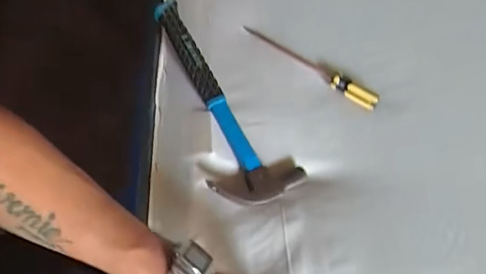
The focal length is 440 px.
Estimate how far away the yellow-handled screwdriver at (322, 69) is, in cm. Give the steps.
Edges: (244, 25), (376, 106)
Actual size across the view ≈ 19.3 cm
Apparent size = sqrt((376 - 244)^2 + (106 - 25)^2) = 155 px
Distance = focal length * actual size / apparent size = 440 * 19.3 / 155 = 54.8 cm
